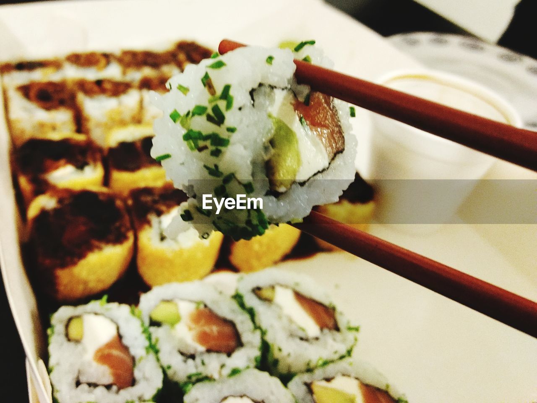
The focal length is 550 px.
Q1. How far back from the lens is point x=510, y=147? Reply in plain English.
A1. 4.2 inches.

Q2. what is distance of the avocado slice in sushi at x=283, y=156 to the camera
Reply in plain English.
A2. It's 5.1 inches away.

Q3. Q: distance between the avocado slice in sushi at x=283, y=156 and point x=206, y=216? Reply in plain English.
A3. About 1.0 inches.

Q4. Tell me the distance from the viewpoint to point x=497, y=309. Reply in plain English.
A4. Maybe 5.0 inches.

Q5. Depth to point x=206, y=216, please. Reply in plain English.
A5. Close to 5.3 inches.

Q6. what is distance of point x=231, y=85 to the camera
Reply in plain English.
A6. It's 4.8 inches away.

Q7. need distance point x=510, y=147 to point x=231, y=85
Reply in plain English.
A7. Straight line: 2.3 inches.

